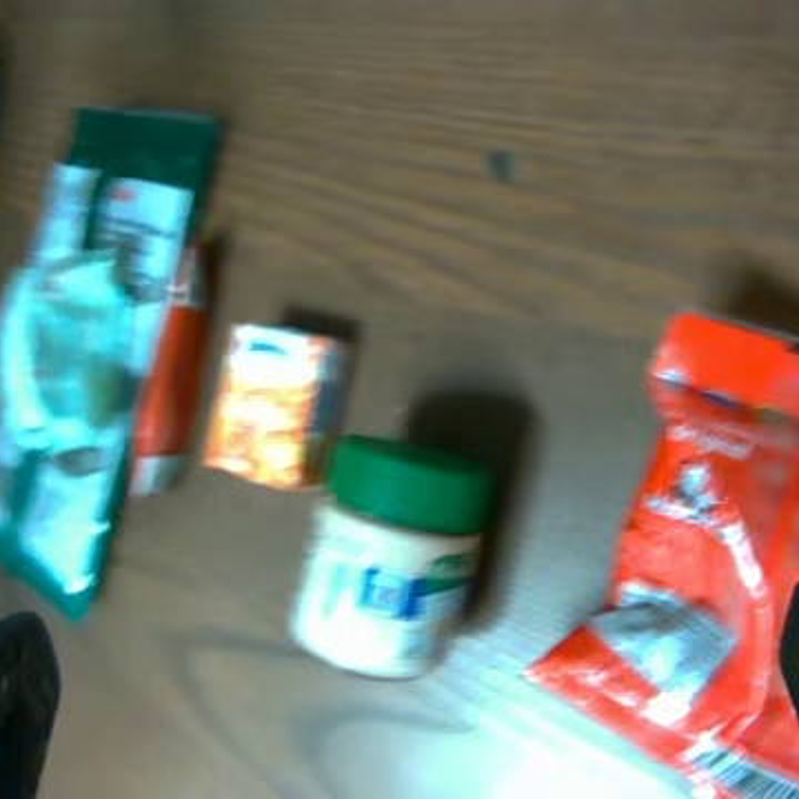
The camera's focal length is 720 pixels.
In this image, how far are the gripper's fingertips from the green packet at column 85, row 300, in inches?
14.6in.
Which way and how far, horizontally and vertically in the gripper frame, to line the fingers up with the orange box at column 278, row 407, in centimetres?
Left: 6.0cm; down: 7.6cm.
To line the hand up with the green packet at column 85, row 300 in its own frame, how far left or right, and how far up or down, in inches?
Left: 7.2in; down: 1.9in.
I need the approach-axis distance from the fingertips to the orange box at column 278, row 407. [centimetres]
23.7cm.
